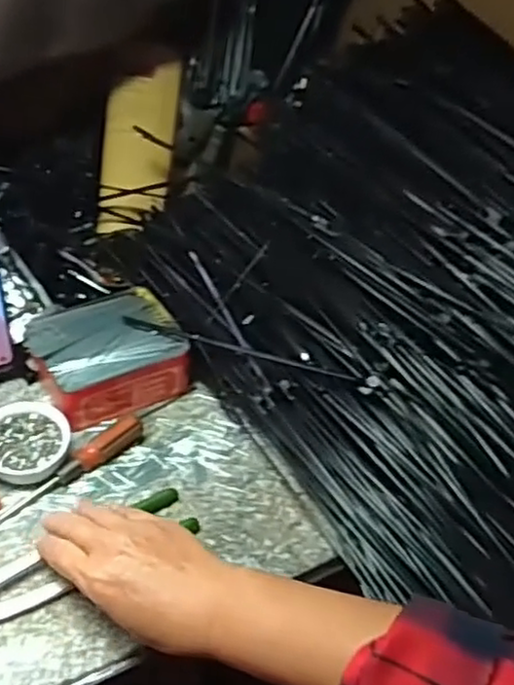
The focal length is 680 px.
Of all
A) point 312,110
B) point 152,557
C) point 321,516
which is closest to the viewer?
point 152,557

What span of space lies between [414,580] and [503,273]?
0.775 feet

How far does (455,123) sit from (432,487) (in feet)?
1.017

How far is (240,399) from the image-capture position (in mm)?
579

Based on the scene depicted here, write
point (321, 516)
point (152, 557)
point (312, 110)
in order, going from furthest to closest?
1. point (312, 110)
2. point (321, 516)
3. point (152, 557)

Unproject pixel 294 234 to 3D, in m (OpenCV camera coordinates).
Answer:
(0.027, -0.088, 0.614)

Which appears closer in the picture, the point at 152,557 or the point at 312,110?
the point at 152,557

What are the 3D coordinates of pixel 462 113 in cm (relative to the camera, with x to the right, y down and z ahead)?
(16.3, -18.5, 64.7)

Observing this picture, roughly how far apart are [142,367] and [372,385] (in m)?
0.182

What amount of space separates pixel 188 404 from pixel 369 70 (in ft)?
1.118

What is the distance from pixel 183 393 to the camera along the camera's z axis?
0.605 metres

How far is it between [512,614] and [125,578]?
10.42 inches

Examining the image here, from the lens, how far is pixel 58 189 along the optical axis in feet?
2.524

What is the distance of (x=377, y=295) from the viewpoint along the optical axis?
58.3cm

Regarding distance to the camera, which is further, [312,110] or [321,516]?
[312,110]

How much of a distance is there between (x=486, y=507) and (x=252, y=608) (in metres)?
0.219

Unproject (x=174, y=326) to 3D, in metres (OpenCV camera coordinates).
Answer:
(-0.074, -0.012, 0.600)

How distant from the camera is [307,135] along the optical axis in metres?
0.648

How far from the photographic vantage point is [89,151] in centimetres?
79.2

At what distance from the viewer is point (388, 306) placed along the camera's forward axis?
578mm

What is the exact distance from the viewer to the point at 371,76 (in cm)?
67.4

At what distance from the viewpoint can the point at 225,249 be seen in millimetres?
637
